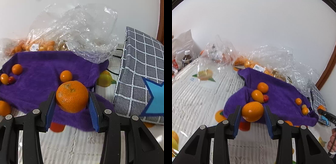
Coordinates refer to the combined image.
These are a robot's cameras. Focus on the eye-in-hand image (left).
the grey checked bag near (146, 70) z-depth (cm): 20
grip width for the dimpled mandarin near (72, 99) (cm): 4
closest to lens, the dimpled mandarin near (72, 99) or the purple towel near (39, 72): dimpled mandarin
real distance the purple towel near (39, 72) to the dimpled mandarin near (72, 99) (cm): 22
